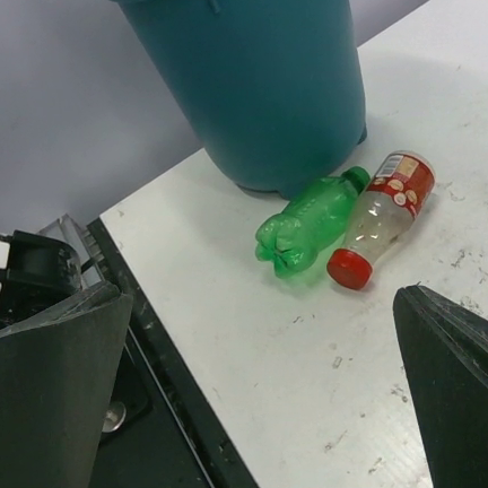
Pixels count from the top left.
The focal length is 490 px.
**Question:** which direction should the gripper slide sideways so it gets farther from the green bottle?
[A] left
[B] right
**Answer:** [A]

**Question:** Would the gripper's fingertips need to travel more than 80 cm in a straight line to reach the teal bin at [268, 76]?
[A] Yes
[B] No
**Answer:** [B]

